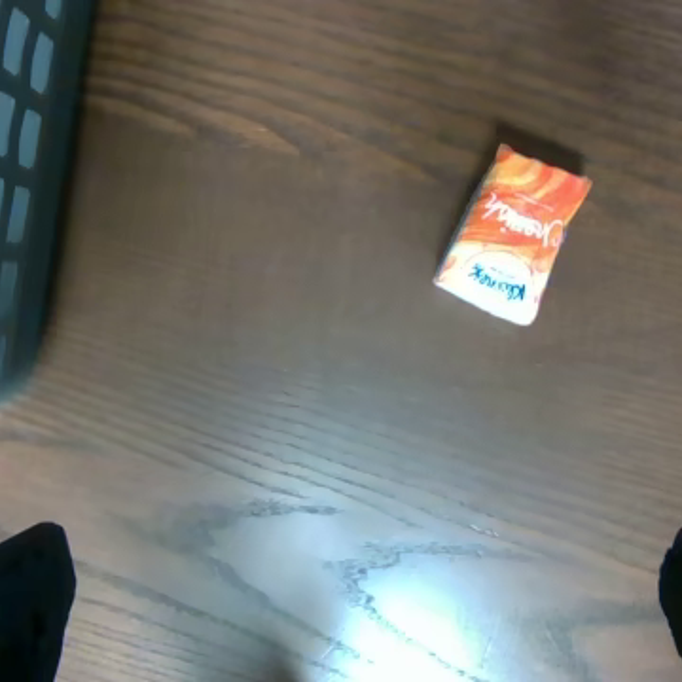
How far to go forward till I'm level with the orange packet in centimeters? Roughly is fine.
21 centimetres
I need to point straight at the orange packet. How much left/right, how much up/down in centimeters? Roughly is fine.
8 centimetres to the right and 1 centimetre up
